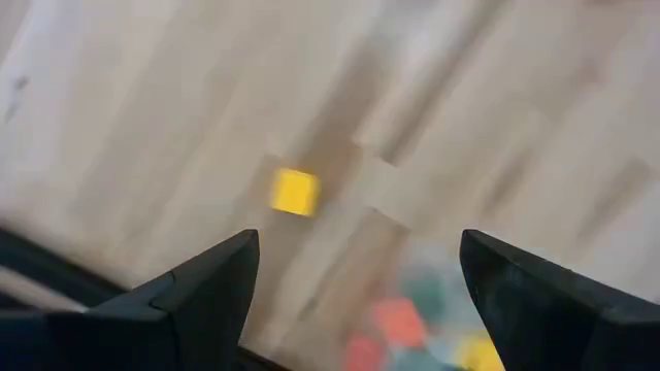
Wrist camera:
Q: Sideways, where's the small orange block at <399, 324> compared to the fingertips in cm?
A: 5.6cm to the right
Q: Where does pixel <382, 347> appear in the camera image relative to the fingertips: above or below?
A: below
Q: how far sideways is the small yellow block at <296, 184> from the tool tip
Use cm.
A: 4.0cm to the left
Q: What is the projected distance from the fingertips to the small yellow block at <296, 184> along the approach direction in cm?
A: about 15.9cm
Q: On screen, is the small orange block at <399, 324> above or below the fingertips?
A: below
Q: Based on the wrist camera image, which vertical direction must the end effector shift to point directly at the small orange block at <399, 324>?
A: down
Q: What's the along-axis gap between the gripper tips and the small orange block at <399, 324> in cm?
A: about 16.9cm
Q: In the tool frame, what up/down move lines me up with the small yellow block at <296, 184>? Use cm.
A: 3.4cm down
